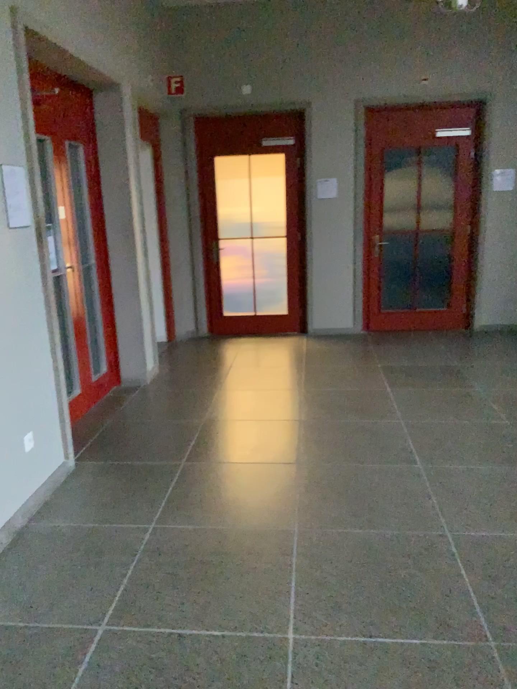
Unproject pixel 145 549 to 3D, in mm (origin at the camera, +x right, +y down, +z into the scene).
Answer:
(-495, 938, 2541)

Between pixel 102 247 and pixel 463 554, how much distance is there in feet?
11.2

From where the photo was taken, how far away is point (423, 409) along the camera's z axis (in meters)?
4.11

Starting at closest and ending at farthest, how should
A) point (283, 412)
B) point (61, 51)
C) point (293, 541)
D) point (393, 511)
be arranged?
1. point (293, 541)
2. point (393, 511)
3. point (61, 51)
4. point (283, 412)

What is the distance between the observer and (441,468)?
3215 mm

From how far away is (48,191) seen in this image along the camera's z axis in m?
3.46

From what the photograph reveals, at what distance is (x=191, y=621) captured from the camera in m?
2.10

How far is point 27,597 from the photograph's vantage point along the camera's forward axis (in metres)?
2.24

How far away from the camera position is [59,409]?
3248 mm

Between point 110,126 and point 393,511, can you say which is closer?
point 393,511

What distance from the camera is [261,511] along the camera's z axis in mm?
2832

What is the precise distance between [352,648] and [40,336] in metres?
2.10

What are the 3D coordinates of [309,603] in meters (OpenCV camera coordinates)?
(0.20, 1.01, 2.19)

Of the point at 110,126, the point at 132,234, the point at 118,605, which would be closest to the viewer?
the point at 118,605

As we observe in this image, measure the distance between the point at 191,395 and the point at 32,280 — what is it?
189cm

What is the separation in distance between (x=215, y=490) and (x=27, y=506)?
942 mm

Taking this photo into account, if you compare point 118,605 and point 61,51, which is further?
point 61,51

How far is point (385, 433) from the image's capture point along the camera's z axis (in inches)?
146

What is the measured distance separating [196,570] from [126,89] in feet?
12.3

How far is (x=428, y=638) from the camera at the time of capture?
6.55 feet

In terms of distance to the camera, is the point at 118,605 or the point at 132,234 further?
the point at 132,234

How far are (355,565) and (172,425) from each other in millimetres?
1898

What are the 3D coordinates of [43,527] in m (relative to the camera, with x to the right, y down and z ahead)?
(-1.02, 0.91, 2.73)
